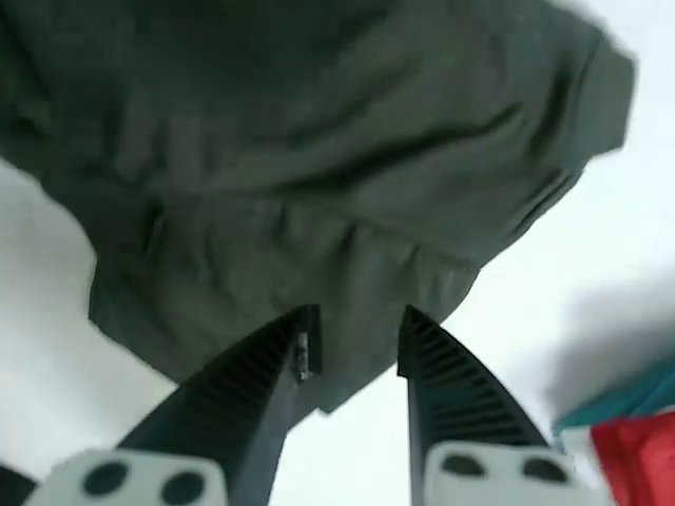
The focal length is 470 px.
[request] I'd like to know which is nearer the camera: point (159, 52) or point (348, 302).
A) point (348, 302) B) point (159, 52)
[reply] B
[request] Now determine: point (608, 220) or point (585, 42), which is farther from the camera?
A) point (608, 220) B) point (585, 42)
[reply] A
[request] How much distance separates the camera from point (280, 148)?
A) 0.186 metres B) 0.130 metres
[reply] A
[request] What is the distance between the camera and point (595, 136)?
A) 0.182 metres B) 0.084 metres
[reply] A
[request] Quick one: depth of point (638, 448)?
A) 0.640 metres B) 1.215 metres C) 0.177 metres D) 0.337 metres
[reply] C
[request] What's the as-the-crow-flies distance from point (348, 302) to point (159, 52)?
A) 0.123 metres B) 0.071 metres
[reply] A
[request] How distant is point (638, 448) from point (595, 136)?
A) 0.118 metres B) 0.051 metres C) 0.077 metres D) 0.033 metres
[reply] A
[request] Q: distance between point (280, 148) and point (585, 42)?
A) 0.048 metres B) 0.117 metres C) 0.075 metres D) 0.030 metres
[reply] B
